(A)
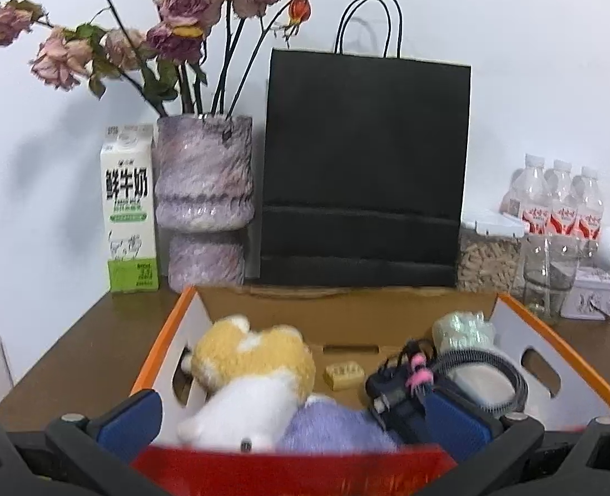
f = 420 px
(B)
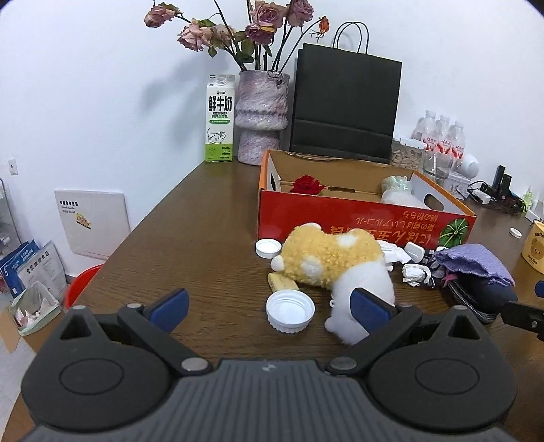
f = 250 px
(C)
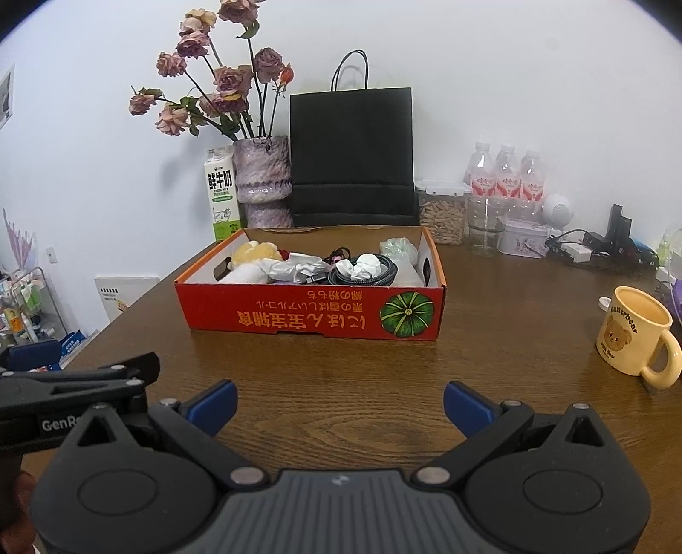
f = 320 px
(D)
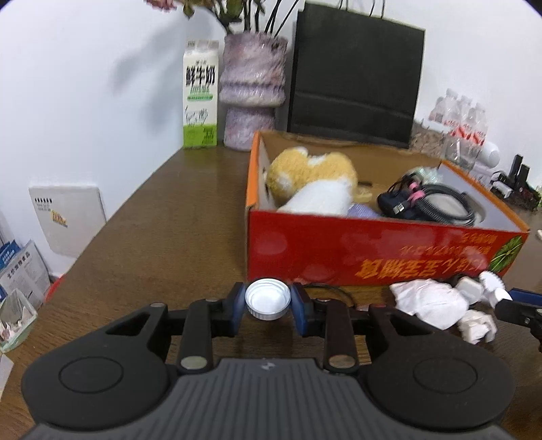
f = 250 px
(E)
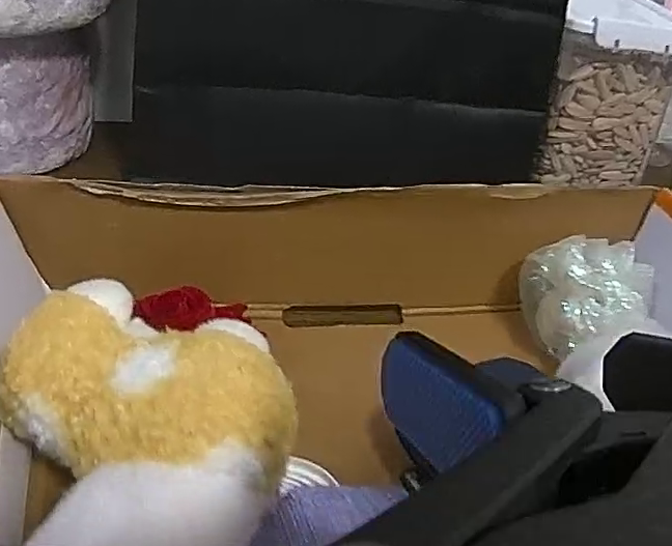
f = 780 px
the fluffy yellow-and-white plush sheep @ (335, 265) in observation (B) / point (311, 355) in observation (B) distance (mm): 83
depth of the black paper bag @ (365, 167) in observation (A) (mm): 506
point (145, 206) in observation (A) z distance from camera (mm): 535
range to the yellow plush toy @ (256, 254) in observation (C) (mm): 435
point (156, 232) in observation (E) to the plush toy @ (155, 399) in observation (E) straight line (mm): 128
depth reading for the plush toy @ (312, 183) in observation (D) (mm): 240
